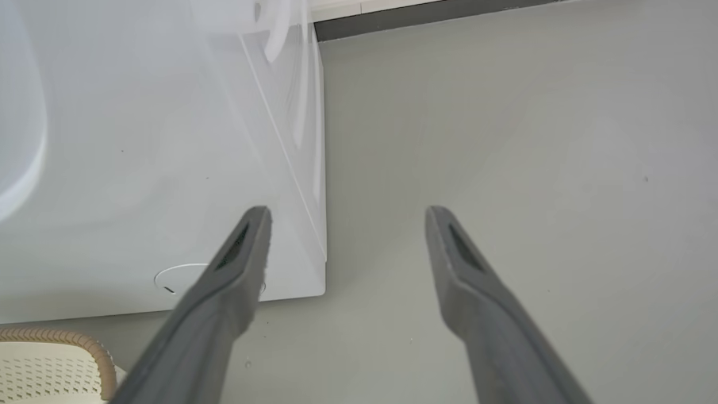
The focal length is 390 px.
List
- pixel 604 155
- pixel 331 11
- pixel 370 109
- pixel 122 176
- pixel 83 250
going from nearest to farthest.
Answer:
pixel 122 176
pixel 83 250
pixel 604 155
pixel 370 109
pixel 331 11

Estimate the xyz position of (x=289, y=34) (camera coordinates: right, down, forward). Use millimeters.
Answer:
(-82, -197, 453)

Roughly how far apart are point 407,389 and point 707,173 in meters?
0.48

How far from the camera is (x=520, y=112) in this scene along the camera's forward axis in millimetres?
635

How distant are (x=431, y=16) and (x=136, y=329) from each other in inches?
30.26

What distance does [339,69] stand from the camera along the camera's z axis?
772 mm

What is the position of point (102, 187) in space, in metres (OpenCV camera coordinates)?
(-0.184, -0.010, 0.270)

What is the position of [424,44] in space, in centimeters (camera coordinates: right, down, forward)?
(12.9, -31.5, 77.8)

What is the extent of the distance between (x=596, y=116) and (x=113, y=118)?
643mm

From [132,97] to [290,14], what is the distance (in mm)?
337

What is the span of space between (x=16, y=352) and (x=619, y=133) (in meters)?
0.79

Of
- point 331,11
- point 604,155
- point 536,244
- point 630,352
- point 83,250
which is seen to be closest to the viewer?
point 83,250

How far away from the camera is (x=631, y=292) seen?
1.469ft

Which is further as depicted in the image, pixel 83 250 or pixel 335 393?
pixel 335 393

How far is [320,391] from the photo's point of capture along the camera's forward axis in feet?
1.40

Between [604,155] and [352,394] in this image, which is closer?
[352,394]

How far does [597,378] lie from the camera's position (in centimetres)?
40.1

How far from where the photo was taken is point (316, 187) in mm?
492

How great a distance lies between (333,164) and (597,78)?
0.46 meters

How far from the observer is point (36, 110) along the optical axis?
232 millimetres

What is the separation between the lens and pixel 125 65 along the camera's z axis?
0.637 feet

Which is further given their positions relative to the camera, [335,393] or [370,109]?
[370,109]

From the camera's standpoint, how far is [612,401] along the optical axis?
0.39 m
